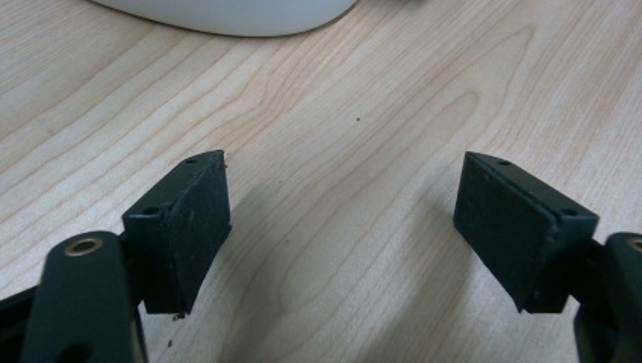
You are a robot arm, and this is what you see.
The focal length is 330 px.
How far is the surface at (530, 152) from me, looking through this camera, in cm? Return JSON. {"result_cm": 11.7}
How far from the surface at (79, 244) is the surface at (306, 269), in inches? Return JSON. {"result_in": 2.2}
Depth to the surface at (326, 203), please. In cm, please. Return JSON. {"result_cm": 10.7}
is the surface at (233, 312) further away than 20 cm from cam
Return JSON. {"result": false}
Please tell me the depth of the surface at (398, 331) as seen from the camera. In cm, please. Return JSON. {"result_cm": 9.1}
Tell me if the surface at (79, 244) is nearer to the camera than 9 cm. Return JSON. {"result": true}
